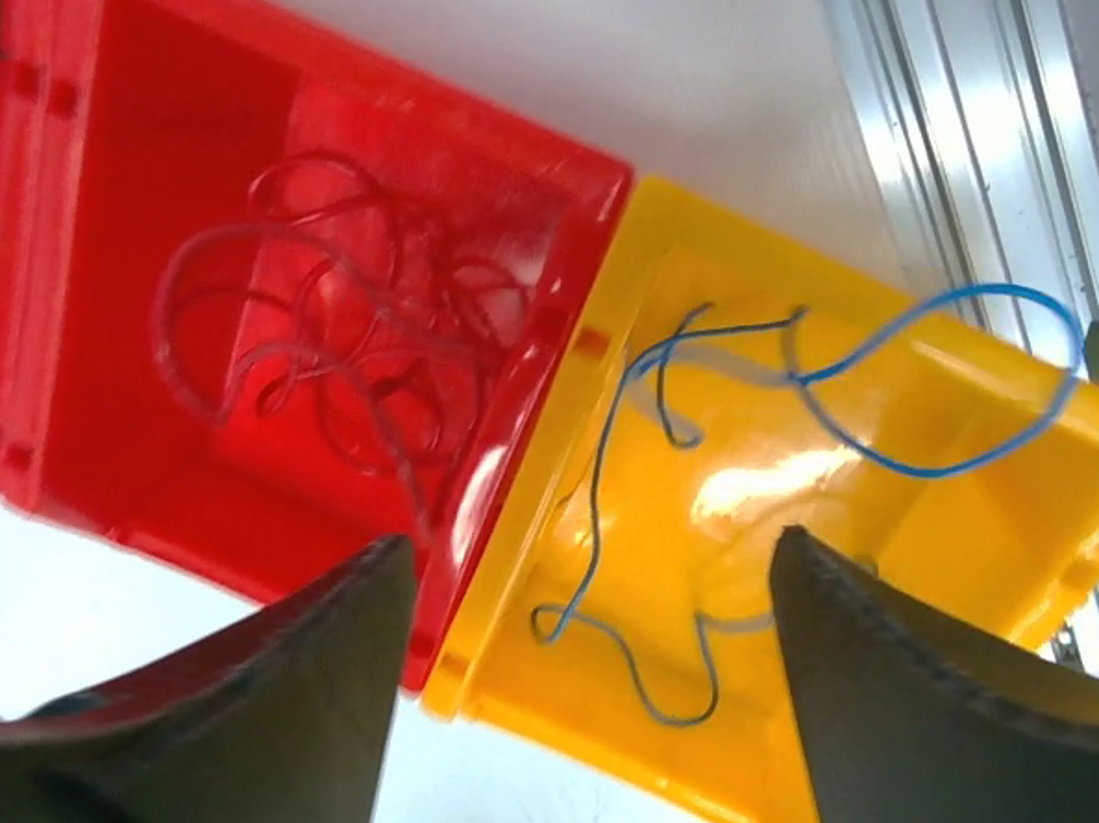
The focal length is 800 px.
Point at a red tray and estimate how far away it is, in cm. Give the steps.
Location: (202, 97)
Edge pixels: (19, 207), (526, 428)
Size in pixels = √((526 - 19)² + (428 - 207)²) = 553 px
Real size ≈ 12.3 cm
Distance from the camera = focal length · real size / size in pixels = 800 · 12.3 / 553 = 17.8 cm
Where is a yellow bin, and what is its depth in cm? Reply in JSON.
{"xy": [998, 540], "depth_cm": 18.9}
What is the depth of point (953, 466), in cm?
22.9
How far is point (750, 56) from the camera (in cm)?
21.1
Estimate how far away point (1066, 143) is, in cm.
23.1
